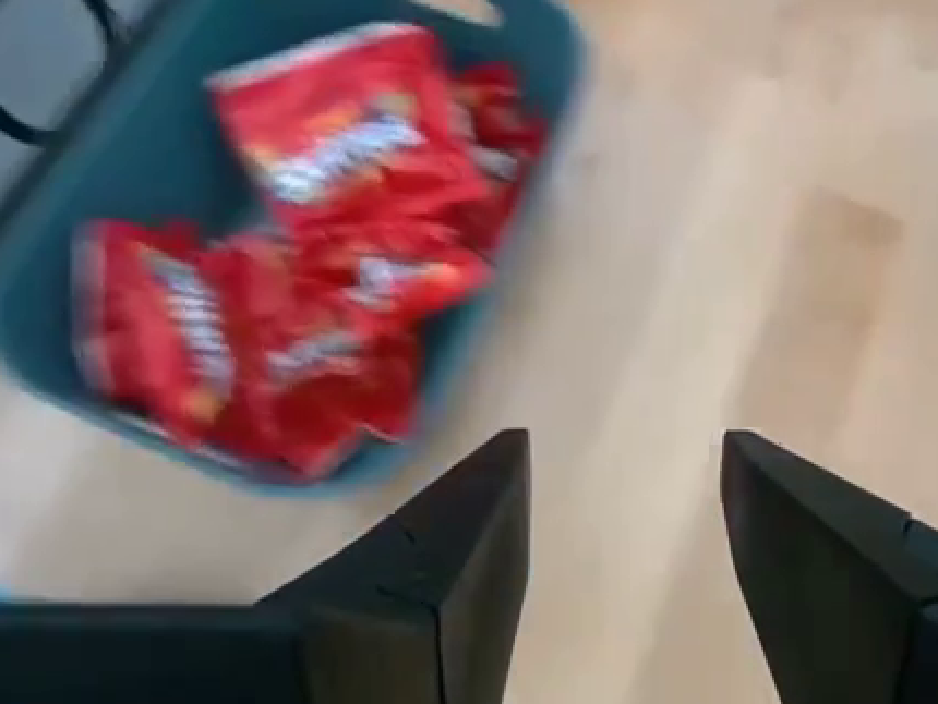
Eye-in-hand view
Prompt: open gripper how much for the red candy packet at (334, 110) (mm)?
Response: Approx. 81 millimeters

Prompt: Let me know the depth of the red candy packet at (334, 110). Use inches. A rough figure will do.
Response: Approx. 11 inches

